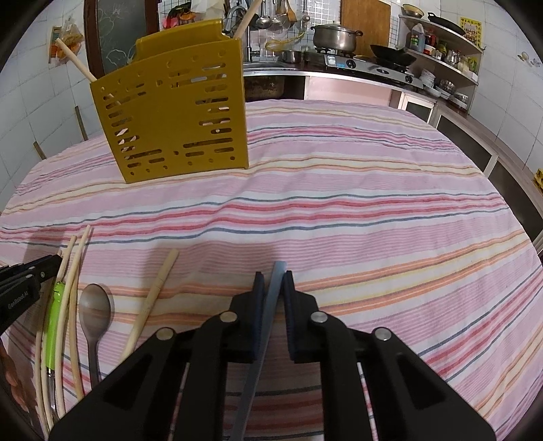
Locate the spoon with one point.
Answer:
[95, 312]

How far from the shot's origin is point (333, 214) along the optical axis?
0.531 feet

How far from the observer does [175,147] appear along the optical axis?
18.3 cm

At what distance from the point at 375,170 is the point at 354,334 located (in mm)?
189

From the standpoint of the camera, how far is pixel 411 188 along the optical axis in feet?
0.615

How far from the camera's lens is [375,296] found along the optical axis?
0.385ft

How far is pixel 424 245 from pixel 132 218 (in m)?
0.255

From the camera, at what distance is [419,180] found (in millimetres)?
197

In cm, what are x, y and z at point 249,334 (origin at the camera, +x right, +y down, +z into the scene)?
(-0.8, 4.2, 7.0)

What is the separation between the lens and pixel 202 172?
20.5 centimetres

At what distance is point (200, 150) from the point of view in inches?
7.49

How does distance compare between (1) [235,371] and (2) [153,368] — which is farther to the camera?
(1) [235,371]

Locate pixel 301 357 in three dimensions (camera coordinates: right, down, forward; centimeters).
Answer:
(1.1, 4.7, 6.3)

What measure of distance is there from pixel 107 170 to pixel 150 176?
97mm

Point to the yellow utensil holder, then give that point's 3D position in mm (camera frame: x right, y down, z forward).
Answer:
(173,126), at (-93, -92, 166)

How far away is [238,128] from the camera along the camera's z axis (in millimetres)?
181

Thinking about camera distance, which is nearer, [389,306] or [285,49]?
[389,306]

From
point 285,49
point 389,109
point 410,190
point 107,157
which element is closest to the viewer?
point 410,190

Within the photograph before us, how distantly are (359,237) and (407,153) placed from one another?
188 millimetres
